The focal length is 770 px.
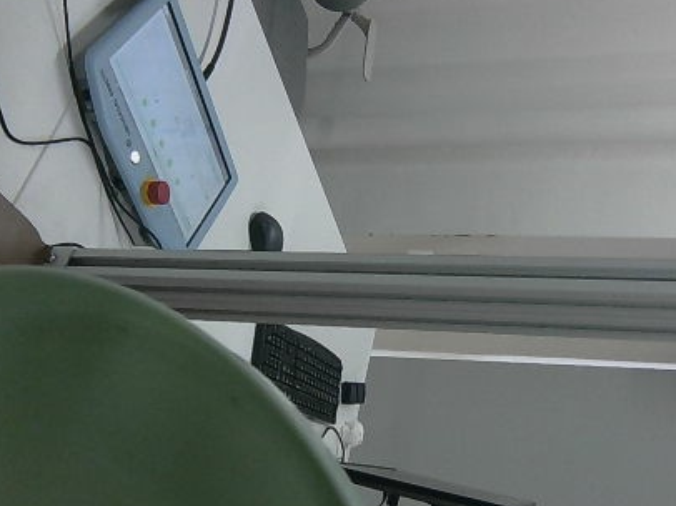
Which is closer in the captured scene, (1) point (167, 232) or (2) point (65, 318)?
(2) point (65, 318)

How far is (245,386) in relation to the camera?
0.606 ft

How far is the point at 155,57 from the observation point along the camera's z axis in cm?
84.2

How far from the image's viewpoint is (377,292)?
53.5 cm

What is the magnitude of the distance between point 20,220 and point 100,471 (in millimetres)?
534

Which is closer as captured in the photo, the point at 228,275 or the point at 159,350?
the point at 159,350

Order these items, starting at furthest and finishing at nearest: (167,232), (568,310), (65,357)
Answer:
(167,232)
(568,310)
(65,357)

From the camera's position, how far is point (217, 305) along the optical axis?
1.981 feet

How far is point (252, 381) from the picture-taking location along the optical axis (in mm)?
185

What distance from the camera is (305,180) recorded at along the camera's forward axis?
1296 millimetres

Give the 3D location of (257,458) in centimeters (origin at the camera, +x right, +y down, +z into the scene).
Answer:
(-2.0, 5.0, 18.5)

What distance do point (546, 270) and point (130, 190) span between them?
1.482 feet

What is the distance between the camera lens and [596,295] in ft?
1.627

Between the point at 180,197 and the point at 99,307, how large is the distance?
2.361 feet

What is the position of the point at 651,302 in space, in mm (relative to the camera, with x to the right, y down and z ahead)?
(197, 31, 480)

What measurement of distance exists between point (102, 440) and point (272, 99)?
102.2 cm

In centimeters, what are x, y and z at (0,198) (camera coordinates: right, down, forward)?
(-27.2, -4.3, 63.8)

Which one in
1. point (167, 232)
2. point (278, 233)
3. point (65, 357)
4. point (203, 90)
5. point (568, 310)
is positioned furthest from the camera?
point (278, 233)

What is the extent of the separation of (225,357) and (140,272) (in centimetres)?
47.7

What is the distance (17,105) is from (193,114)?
0.892ft

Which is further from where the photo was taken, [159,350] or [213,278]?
[213,278]

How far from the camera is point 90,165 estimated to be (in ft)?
2.523

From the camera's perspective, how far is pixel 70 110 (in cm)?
74.0
